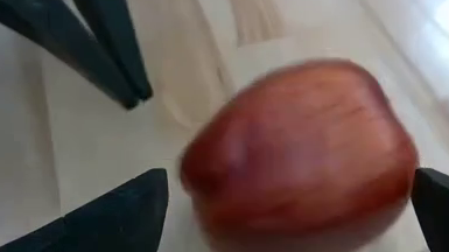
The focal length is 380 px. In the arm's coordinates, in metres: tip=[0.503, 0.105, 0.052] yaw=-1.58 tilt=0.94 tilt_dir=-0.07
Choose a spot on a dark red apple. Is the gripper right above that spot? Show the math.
Dark red apple: pixel (301, 161)
Where the gripper would land: (300, 189)
Offset right in the image ~ -0.001 m
Offset up in the image ~ 0.004 m
Image right, in the arm's axes = (cos(yaw), sin(yaw)) = (cos(-1.58), sin(-1.58)) = (-0.009, -1.000)
Image up, in the arm's axes = (-sin(yaw), cos(yaw)) = (1.000, -0.009)
Move = offset right * image right + offset up * image up = -0.001 * (-0.009, -1.000) + 0.004 * (1.000, -0.009) = (0.004, 0.001) m
Target = tip + move = (0.503, 0.105) + (0.004, 0.001) = (0.507, 0.106) m
Distance to move = sqrt(0.004**2 + 0.001**2) = 0.004 m
Lined up (within 0.02 m)? 0.004 < 0.02, so yes
